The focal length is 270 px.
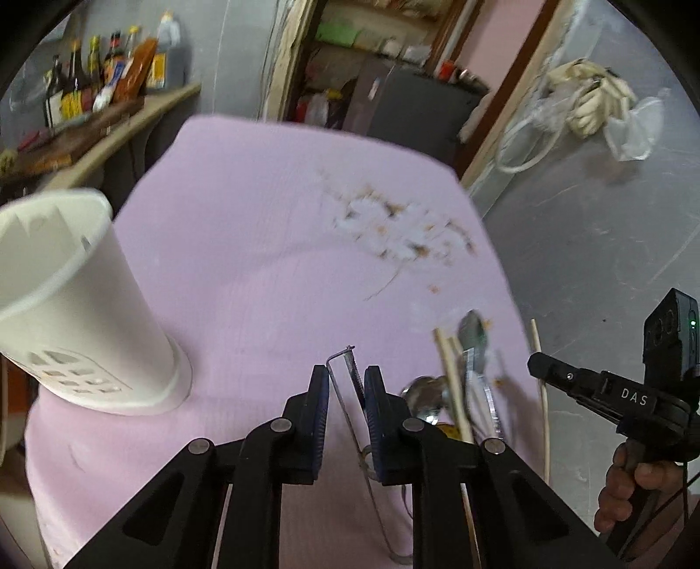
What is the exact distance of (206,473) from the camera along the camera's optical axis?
0.178 ft

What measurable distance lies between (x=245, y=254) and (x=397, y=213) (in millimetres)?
193

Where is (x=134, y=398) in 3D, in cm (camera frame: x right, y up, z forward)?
(-12.3, -5.4, 11.5)

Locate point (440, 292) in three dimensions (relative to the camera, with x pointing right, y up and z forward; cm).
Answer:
(9.3, 1.3, 25.3)

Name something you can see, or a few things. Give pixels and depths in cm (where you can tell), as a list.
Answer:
- pink tablecloth [271, 263]: 22.2 cm
- chopstick [545, 416]: 15.3 cm
- white perforated utensil holder [74, 307]
- metal peeler [350, 372]: 18.2 cm

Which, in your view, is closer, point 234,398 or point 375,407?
point 375,407

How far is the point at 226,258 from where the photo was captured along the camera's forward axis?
213mm

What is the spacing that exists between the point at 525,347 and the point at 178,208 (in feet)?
1.339

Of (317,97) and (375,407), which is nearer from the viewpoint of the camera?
(375,407)

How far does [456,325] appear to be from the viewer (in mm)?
238

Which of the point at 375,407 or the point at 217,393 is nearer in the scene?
the point at 375,407

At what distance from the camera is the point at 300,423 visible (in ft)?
0.260

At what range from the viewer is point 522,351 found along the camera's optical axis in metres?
0.251

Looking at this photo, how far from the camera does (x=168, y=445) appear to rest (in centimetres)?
12.6

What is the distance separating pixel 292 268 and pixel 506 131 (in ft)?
2.796

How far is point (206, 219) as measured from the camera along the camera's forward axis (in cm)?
23.0

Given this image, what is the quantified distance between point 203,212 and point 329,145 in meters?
0.235

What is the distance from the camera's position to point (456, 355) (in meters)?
0.221
